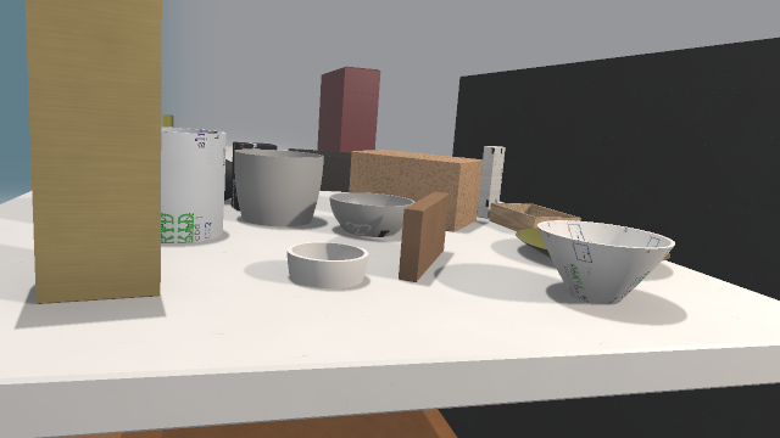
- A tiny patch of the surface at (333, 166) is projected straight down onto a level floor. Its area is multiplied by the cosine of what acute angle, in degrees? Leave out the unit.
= 90
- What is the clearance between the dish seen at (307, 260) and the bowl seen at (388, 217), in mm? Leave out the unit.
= 111
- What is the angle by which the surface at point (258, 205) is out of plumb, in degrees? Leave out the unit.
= 11
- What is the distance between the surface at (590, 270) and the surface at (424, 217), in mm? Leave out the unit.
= 126
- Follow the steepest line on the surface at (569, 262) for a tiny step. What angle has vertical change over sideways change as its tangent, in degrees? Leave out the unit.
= 58
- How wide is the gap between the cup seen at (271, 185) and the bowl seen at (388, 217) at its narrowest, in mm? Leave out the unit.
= 18
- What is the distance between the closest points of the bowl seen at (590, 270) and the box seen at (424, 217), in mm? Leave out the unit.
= 84
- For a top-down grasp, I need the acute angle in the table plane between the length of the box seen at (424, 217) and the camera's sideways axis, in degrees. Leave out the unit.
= 74
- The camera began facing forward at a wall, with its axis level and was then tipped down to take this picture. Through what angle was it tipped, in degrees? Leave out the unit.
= 10
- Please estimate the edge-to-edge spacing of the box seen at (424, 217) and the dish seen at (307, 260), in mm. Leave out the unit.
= 25
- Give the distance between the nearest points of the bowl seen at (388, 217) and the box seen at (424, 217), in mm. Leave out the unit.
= 41
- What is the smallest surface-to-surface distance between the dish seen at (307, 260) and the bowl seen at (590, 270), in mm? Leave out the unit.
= 130
